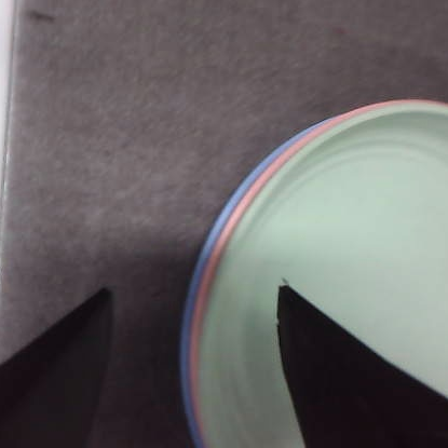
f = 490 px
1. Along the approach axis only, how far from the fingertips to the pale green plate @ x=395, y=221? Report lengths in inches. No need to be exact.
The pale green plate: 4 inches.
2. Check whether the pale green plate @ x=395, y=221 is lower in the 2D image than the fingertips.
No.
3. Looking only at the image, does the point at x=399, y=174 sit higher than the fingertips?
Yes.
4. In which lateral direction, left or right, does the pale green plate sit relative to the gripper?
Right for the pale green plate.
